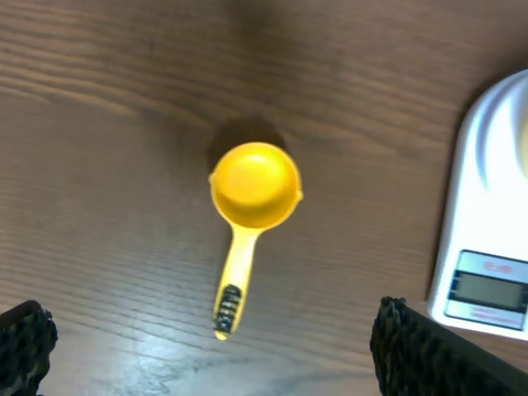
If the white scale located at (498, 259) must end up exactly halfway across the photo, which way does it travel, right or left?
Left.
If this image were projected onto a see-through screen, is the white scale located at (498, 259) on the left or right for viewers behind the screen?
Left.
